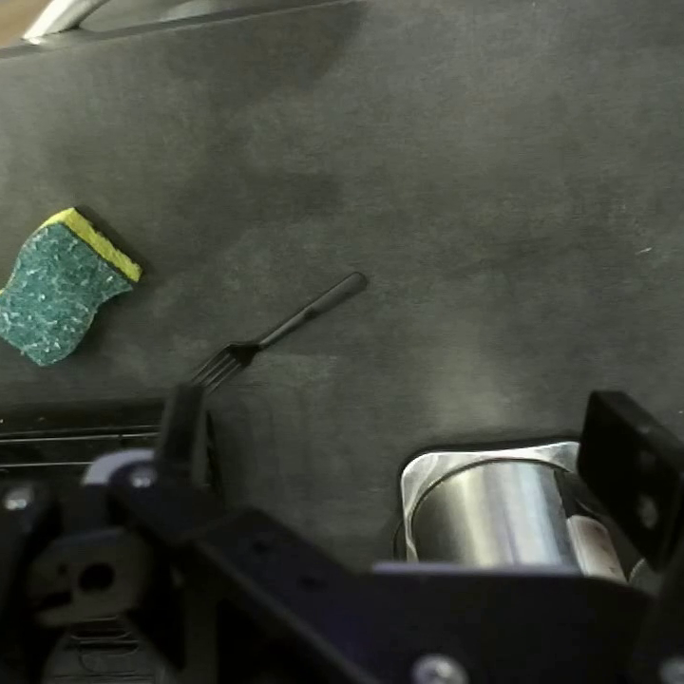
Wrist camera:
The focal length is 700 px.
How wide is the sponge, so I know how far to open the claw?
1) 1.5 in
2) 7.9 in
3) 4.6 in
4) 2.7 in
4
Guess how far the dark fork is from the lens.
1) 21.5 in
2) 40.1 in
1
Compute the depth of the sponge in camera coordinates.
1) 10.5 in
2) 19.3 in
2
